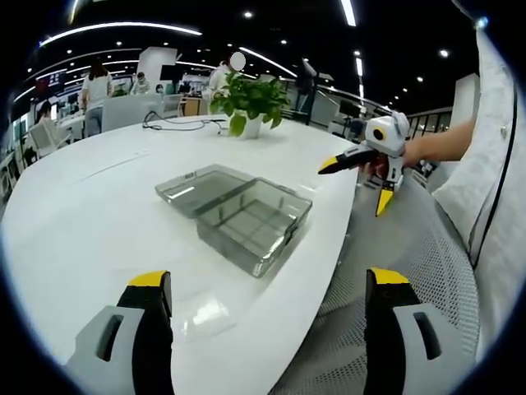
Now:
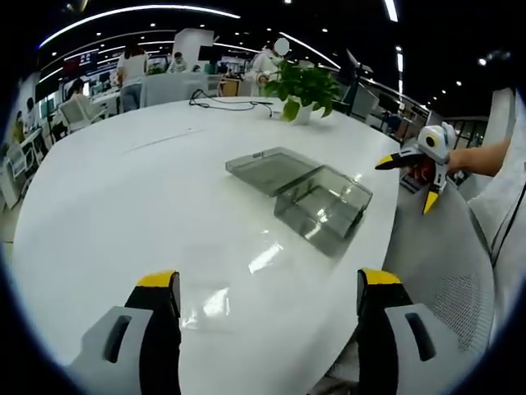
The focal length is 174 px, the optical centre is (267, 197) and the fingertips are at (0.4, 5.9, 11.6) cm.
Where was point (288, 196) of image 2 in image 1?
[210, 215]
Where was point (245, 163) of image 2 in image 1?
[176, 185]
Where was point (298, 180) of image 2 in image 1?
[222, 198]
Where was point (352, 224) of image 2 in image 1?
[286, 238]
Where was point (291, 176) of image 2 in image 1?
[219, 194]
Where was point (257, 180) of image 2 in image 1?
[182, 202]
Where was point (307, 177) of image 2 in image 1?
[236, 193]
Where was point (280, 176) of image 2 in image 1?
[207, 195]
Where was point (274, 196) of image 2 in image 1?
[193, 217]
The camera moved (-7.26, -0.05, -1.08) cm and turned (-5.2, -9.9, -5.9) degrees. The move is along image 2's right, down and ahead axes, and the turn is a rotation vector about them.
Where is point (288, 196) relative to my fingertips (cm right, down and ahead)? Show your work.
Match in image 1: (210, 215)
Lens distortion: small
With the camera's turn undone = (210, 215) rotated by (5.2, 9.9, 5.9) degrees = (241, 195)
Shift in x = 241 - 288 = -47 px
Pixels from centre = 241 - 267 = -26 px
Depth = (focal length * move right - pixels from centre * move ahead) / shift = (174 * (-7.26) - (-26) * (-1.08)) / (-47) = (-1263.24 - 28.08) / (-47) = -1291.32 / (-47) = 27.5 cm
Right of the camera = (x - centre x) * depth / focal length = (288 - 267) * 27.5 / 174 = 3.3 cm
Down from the camera = (y - centre y) * depth / focal length = (196 - 197) * 27.5 / 174 = -0.2 cm
Offset = (right, down, depth) - fingertips = (3.3, -0.2, 27.5) - (0.4, 5.9, 11.6) = (2.9, -6.1, 15.9) cm
Between the fingers? no
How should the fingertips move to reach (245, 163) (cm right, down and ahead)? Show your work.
Match in image 1: (176, 185)
Lens distortion: too large to triangulate
Depth ~ 32.3 cm
Right of the camera = (x - centre x) * depth / focal length = (245 - 267) * 32.3 / 174 = -4.1 cm
Down from the camera = (y - centre y) * depth / focal length = (163 - 197) * 32.3 / 174 = -6.3 cm
Offset = (right, down, depth) - fingertips = (-4.1, -6.3, 32.3) - (0.4, 5.9, 11.6) = (-4.5, -12.2, 20.7) cm
Between the fingers? no
